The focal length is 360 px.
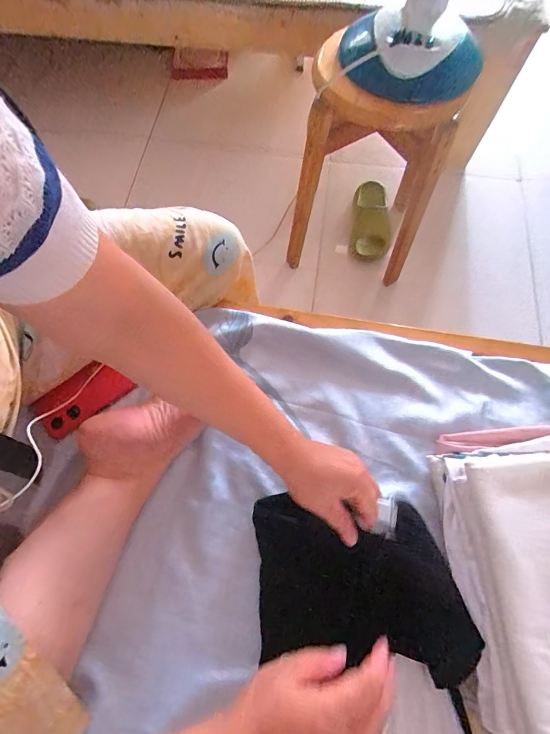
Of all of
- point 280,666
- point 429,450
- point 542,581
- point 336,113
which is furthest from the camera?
point 336,113

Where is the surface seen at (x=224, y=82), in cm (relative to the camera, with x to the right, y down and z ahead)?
(-17.0, -95.4, 121.9)

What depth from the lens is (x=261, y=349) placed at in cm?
51.7

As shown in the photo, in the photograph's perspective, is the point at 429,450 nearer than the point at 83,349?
No

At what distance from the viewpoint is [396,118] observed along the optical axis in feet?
2.120

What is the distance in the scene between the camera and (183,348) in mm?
313

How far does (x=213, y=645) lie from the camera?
1.337 feet

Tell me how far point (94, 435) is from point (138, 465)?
0.199 feet

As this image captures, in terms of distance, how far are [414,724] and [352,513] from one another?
0.238 metres

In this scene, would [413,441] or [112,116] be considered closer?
[413,441]

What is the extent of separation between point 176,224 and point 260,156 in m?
1.014

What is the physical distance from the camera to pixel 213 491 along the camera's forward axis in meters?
0.458

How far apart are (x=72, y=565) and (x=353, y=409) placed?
1.202ft

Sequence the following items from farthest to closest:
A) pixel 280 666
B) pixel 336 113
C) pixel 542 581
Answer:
pixel 336 113, pixel 542 581, pixel 280 666

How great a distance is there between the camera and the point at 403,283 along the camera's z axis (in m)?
1.689

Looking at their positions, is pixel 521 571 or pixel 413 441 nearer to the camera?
pixel 521 571

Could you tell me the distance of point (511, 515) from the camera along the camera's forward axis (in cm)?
36.6

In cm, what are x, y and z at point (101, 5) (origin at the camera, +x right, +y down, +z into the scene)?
(-42.5, -88.6, 89.1)

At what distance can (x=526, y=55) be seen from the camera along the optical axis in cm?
90.3

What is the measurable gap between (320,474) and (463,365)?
0.981 ft

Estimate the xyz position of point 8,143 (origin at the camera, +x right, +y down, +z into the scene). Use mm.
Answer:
(-140, -117, 191)

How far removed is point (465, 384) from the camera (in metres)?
0.512

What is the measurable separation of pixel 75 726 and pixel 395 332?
570 millimetres
